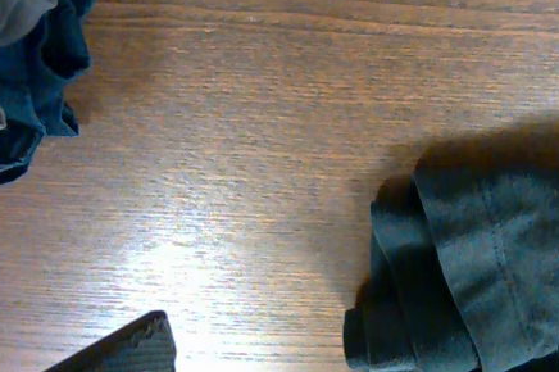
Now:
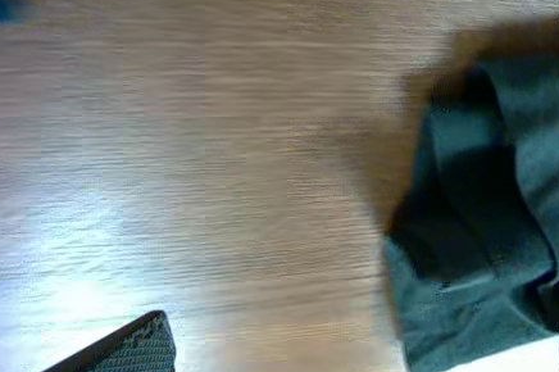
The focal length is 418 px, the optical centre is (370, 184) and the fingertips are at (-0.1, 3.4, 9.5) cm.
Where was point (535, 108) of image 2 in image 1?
[455, 217]
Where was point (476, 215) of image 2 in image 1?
[408, 305]
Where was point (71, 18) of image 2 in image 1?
[109, 132]
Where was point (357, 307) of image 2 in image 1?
out of view
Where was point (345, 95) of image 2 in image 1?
[305, 192]
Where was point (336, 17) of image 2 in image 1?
[291, 134]
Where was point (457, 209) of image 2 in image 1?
[398, 297]
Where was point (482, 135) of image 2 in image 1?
[416, 235]
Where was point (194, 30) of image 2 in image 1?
[189, 142]
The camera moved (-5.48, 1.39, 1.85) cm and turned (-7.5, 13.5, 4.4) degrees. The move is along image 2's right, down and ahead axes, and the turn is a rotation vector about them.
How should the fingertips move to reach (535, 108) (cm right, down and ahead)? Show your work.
Match in image 1: (455, 217)
Lens distortion: small
Corrected for the turn = (455, 217) rotated by (7.5, -13.5, -4.4) degrees = (355, 159)
Parallax in x = 355 - 535 = -180 px
Pixels from centre = 355 - 370 = -15 px
Depth = (focal length * move right - pixels from centre * move ahead) / parallax = (418 * (-5.48) - (-15) * 1.85) / (-180) = (-2290.64 - (-27.75)) / (-180) = -2262.89 / (-180) = 12.6 cm
Right of the camera = (x - centre x) * depth / focal length = (535 - 370) * 12.6 / 418 = 5.0 cm
Down from the camera = (y - centre y) * depth / focal length = (108 - 184) * 12.6 / 418 = -2.3 cm
Offset = (right, down, depth) - fingertips = (5.0, -2.3, 12.6) - (-0.1, 3.4, 9.5) = (5.1, -5.7, 3.1) cm
Between the fingers? no
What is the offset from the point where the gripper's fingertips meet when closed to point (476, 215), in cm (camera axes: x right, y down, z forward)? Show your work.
Match in image 1: (408, 305)
Lens distortion: small
Corrected for the turn = (408, 305) rotated by (7.5, -13.5, -4.4) degrees = (316, 248)
Parallax in x = 316 - 476 = -160 px
Pixels from centre = 316 - 370 = -54 px
Depth = (focal length * move right - pixels from centre * move ahead) / parallax = (418 * (-5.48) - (-54) * 1.85) / (-160) = (-2290.64 - (-99.9)) / (-160) = -2190.74 / (-160) = 13.7 cm
Right of the camera = (x - centre x) * depth / focal length = (476 - 370) * 13.7 / 418 = 3.5 cm
Down from the camera = (y - centre y) * depth / focal length = (215 - 184) * 13.7 / 418 = 1.0 cm
Offset = (right, down, depth) - fingertips = (3.5, 1.0, 13.7) - (-0.1, 3.4, 9.5) = (3.6, -2.4, 4.2) cm
Between the fingers? no
